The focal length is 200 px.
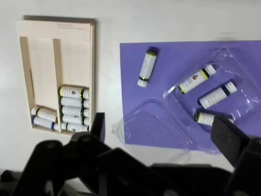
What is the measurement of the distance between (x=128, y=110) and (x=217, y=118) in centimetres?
35.4

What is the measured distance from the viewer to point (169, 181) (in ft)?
0.26

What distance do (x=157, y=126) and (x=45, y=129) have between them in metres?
0.31

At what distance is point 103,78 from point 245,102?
1.062 ft

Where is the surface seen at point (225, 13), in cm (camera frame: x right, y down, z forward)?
(18.1, -16.1, 39.0)

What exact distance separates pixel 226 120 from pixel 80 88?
405 millimetres

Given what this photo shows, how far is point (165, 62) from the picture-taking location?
0.44m

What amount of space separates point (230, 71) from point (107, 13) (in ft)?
0.94

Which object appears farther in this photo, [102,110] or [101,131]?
[102,110]

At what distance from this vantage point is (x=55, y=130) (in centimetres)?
54.2

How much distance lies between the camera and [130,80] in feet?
1.54

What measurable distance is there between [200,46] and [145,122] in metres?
0.22

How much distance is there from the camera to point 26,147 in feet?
1.99

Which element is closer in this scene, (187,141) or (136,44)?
(136,44)

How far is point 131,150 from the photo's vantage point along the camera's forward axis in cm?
54.4

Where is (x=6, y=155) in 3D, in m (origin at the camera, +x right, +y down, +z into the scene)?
(-0.408, 0.190, 0.636)

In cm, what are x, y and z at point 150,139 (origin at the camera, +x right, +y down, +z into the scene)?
(5.1, 10.8, 52.2)

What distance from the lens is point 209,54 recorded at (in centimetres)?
42.2

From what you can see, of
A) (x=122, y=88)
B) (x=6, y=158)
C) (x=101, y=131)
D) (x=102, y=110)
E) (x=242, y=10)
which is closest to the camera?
(x=101, y=131)

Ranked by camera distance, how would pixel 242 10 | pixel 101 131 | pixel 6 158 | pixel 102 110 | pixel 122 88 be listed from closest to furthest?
pixel 101 131 < pixel 242 10 < pixel 122 88 < pixel 102 110 < pixel 6 158

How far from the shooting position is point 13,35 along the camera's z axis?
0.48m

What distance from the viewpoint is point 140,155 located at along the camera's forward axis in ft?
1.79

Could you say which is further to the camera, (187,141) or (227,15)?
(187,141)
